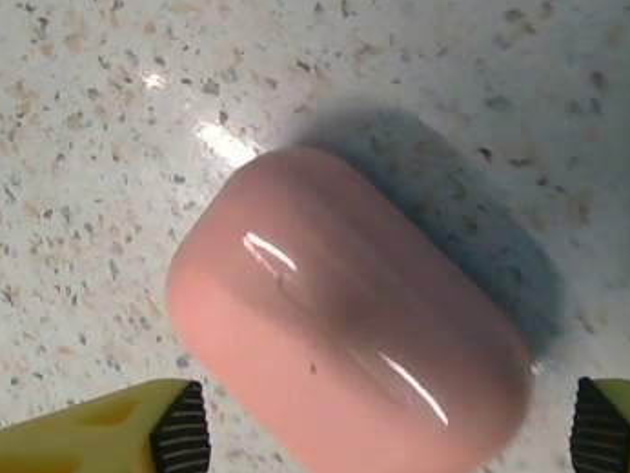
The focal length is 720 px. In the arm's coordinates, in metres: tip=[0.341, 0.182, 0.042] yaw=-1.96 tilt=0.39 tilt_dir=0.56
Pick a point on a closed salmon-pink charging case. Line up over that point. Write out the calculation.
Closed salmon-pink charging case: pixel (348, 324)
Where the gripper would land: (410, 374)
Error right in the image ≈ -0.009 m
Error up in the image ≈ 0.006 m
Image right, in the arm's axes = (cos(yaw), sin(yaw)) = (cos(-1.96), sin(-1.96)) = (-0.379, -0.925)
Image up, in the arm's axes = (-sin(yaw), cos(yaw)) = (0.925, -0.379)
Move = error right × image right + error up × image up = -0.009 × (-0.379, -0.925) + 0.006 × (0.925, -0.379) = (0.009, 0.006) m
Goal = tip + move = (0.341, 0.182) + (0.009, 0.006) = (0.350, 0.188) m
Distance to move = √(0.009² + 0.006²) = 0.011 m
Lined up before the move (within 0.02 m)? 0.011 < 0.02, so yes
